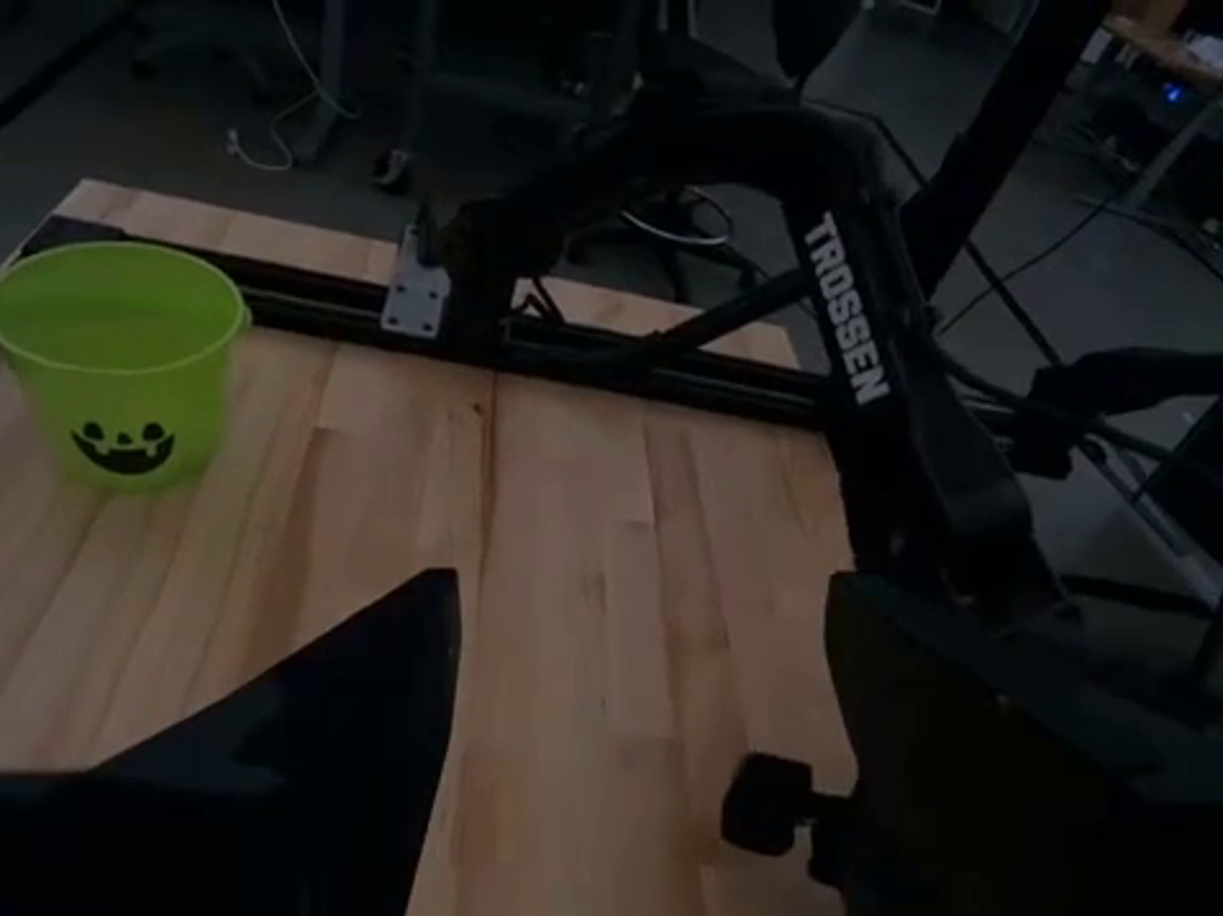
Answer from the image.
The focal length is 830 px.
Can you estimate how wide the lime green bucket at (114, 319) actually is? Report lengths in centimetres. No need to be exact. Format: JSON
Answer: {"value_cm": 14}
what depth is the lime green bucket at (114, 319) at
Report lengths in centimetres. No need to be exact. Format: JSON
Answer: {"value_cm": 58}
